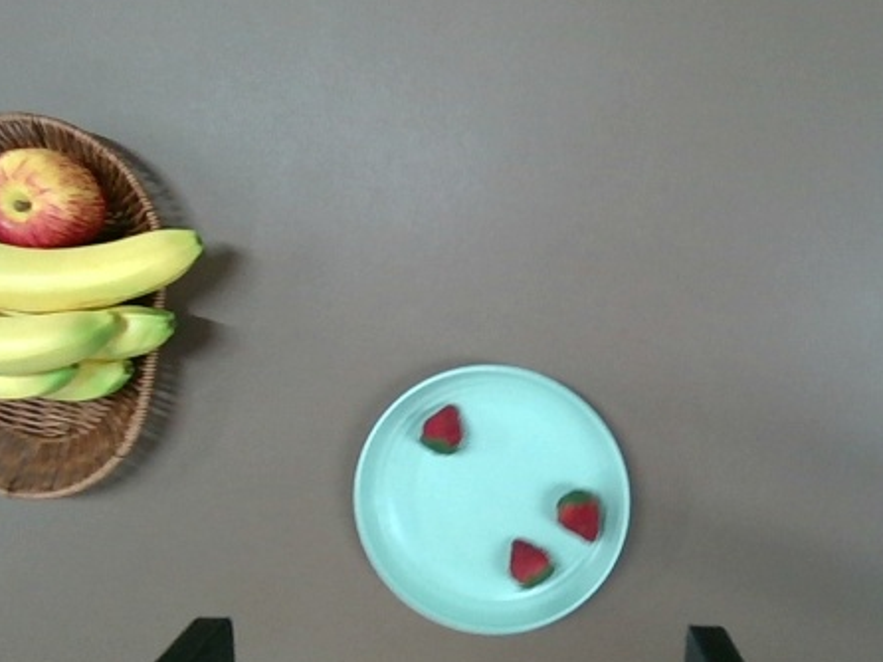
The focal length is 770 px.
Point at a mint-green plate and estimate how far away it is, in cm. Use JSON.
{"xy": [438, 518], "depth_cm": 57.9}
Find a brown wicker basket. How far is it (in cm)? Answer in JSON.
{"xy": [16, 448], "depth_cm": 58.8}
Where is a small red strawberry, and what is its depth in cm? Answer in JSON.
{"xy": [444, 429], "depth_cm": 56.0}
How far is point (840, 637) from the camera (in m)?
0.570
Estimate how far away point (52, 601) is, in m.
0.622
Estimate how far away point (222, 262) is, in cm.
56.8
